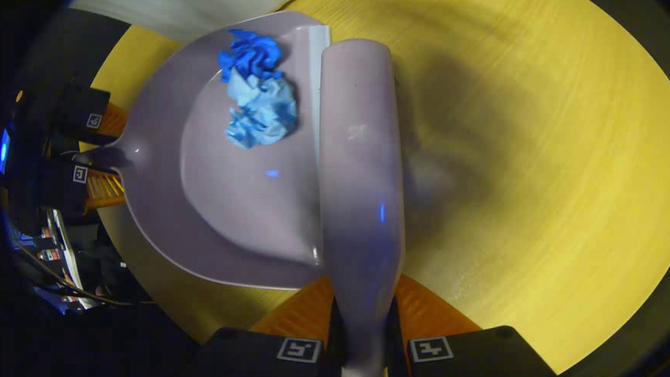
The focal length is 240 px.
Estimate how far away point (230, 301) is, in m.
0.194
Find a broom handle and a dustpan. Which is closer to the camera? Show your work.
Broom handle: at (360, 205), depth: about 10.3 cm
Dustpan: at (212, 190), depth: about 19.0 cm
Compare the depths: 10.3 < 19.0
Closer to the camera: broom handle
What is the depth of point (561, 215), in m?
0.156
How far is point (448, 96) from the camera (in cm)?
16.8
